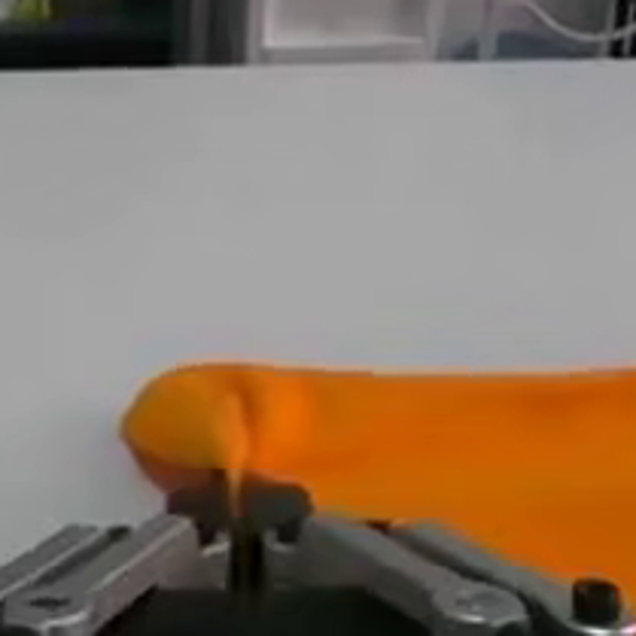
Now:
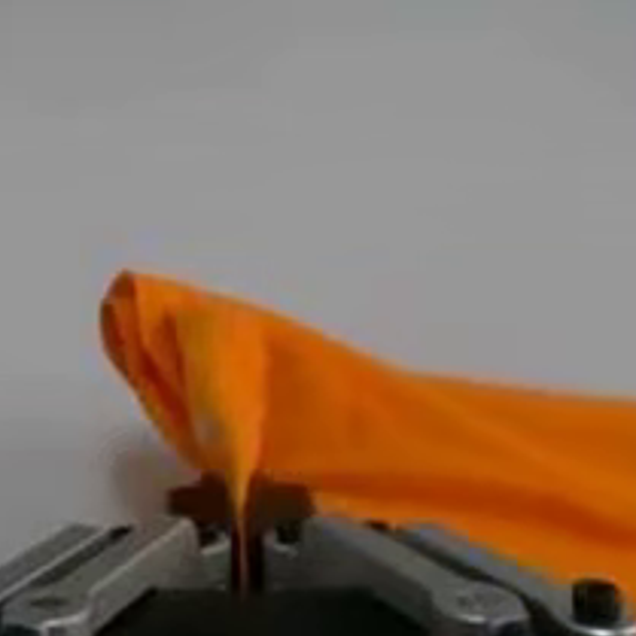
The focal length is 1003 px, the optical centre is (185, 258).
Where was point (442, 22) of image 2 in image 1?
[261, 145]
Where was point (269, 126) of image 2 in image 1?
out of view
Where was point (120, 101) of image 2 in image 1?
out of view
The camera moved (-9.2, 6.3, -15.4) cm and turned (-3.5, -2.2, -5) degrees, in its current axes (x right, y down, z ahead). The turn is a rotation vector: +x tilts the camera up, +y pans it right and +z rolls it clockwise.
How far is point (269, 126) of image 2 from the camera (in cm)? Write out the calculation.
Match in image 1: out of view, so can't triangulate
Depth ≈ 44.4 cm
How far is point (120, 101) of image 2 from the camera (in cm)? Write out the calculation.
Match in image 1: out of view, so can't triangulate
Depth ≈ 45.2 cm
